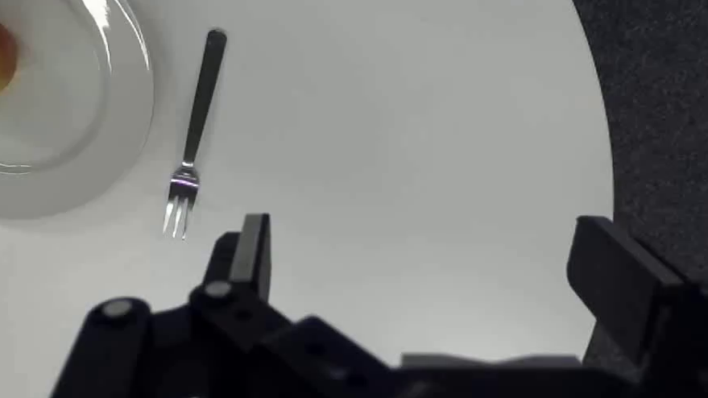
(1) Which one is closer up, the plate or the spot at [43, 383]?
Solution: the plate
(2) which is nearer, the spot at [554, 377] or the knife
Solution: I'd need a view that shows the knife, and this one doesn't.
